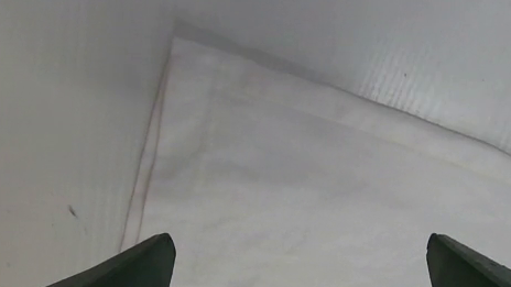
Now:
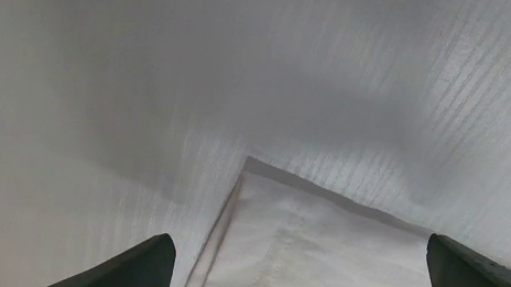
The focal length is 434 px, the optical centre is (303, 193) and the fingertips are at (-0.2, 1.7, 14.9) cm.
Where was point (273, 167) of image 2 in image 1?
[200, 29]
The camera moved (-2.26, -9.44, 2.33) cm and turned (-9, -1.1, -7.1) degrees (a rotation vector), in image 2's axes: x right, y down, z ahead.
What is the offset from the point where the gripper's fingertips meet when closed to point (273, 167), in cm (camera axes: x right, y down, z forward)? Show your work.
Same point in image 1: (200, 29)
Lens distortion: small
Without the rotation = (200, 29) rotated by (9, 1.1, 7.1) degrees = (228, -66)
Shift in y = -66 - 167 = -233 px
Pixels from centre = -66 - 193 = -259 px
Depth = (focal length * move down - pixels from centre * move ahead) / shift = (434 * (-9.44) - (-259) * 2.33) / (-233) = (-4096.96 - (-603.47)) / (-233) = -3493.49 / (-233) = 15.0 cm
Right of the camera = (x - centre x) * depth / focal length = (273 - 303) * 15.0 / 434 = -1.0 cm
Down from the camera = (y - centre y) * depth / focal length = (167 - 193) * 15.0 / 434 = -0.9 cm
From the fingertips = (right, down, depth) - fingertips = (-1.0, -0.9, 15.0) - (-0.2, 1.7, 14.9) = (-0.8, -2.6, 0.1) cm
Would closing now pinch that exact spot? no
